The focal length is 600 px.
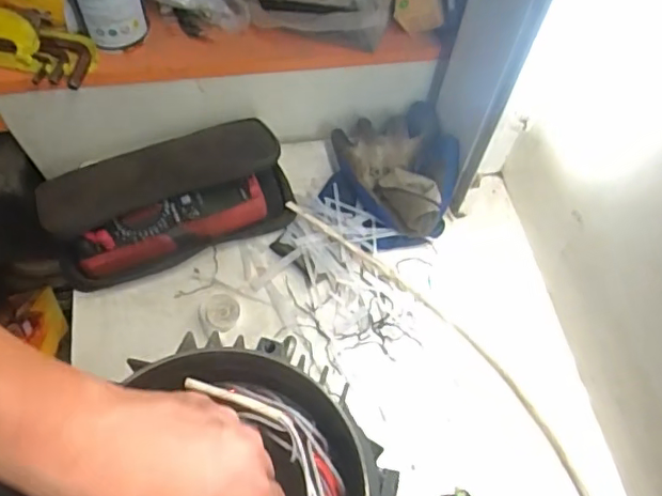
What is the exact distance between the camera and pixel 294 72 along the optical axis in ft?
2.01

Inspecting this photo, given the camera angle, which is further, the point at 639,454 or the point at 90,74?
the point at 90,74

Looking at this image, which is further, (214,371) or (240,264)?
(240,264)

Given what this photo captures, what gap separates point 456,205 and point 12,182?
494 mm

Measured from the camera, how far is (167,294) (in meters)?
0.59

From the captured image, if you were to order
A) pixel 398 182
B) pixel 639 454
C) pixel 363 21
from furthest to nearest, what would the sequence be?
1. pixel 398 182
2. pixel 363 21
3. pixel 639 454

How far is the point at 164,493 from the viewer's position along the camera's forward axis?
10.37 inches

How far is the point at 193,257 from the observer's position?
59.9 cm

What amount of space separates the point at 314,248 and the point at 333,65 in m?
0.19

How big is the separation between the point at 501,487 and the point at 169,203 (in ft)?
1.31

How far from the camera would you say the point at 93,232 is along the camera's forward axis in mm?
548

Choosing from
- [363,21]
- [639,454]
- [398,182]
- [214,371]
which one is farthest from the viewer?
[398,182]

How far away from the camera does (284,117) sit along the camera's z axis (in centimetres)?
65.9

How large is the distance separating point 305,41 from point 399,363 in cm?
33.3

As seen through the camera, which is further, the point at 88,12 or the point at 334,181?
the point at 334,181

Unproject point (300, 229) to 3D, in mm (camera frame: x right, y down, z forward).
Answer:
(-31, -19, 617)

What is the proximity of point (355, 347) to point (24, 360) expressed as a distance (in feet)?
1.12

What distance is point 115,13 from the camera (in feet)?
1.84

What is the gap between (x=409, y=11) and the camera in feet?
1.96

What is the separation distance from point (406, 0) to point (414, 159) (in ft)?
0.52

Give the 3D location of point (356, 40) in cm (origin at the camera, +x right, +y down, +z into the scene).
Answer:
(2.5, -20.8, 59.8)

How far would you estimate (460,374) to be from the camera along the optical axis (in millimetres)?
568

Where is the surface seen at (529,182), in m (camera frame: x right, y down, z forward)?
(0.223, -0.074, 0.673)
